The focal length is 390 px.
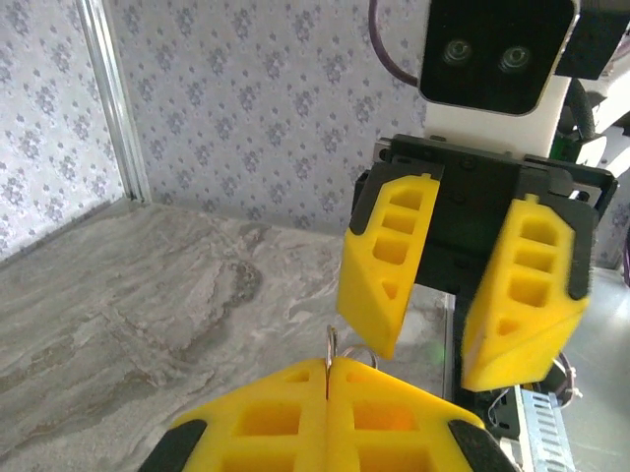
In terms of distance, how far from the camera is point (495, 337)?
0.102 metres

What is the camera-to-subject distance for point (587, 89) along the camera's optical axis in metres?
0.288

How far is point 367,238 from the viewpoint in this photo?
12.5cm

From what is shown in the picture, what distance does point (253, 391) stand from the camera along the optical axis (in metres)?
0.073

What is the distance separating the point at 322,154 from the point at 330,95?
0.114m

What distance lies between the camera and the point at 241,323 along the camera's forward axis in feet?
1.788

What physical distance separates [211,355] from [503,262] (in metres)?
0.448

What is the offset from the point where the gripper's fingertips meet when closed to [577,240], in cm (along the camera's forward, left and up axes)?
(2.8, -8.0, 3.4)

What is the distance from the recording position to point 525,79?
0.130 meters

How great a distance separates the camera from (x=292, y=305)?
0.579m

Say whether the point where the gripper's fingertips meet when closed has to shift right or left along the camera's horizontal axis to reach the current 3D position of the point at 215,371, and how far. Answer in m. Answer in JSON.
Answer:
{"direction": "left", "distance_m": 0.130}

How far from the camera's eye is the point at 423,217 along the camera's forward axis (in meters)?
0.129

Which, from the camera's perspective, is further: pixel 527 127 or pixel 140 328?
pixel 140 328

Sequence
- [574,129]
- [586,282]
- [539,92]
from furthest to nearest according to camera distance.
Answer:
[574,129] > [539,92] > [586,282]

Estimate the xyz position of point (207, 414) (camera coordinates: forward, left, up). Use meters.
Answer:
(0.066, 0.019, -0.030)

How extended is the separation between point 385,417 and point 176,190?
0.925 metres

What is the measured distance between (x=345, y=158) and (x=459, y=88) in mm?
620

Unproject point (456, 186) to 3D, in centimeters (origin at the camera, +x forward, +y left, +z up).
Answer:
(15.8, -5.6, 2.1)

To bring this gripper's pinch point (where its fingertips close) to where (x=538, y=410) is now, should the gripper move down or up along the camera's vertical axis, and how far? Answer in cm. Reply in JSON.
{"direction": "down", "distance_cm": 16.5}

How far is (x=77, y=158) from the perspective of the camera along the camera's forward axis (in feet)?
2.545

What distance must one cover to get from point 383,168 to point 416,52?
1.785 ft

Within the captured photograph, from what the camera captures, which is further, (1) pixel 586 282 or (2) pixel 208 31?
(2) pixel 208 31

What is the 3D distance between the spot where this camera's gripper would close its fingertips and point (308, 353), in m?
0.425

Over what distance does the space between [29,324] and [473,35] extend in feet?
2.088

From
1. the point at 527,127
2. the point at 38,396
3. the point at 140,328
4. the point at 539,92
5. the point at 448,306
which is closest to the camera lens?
the point at 539,92

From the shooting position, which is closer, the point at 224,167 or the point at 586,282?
the point at 586,282

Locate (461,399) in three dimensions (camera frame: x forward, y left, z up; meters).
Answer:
(0.440, -0.162, -0.187)
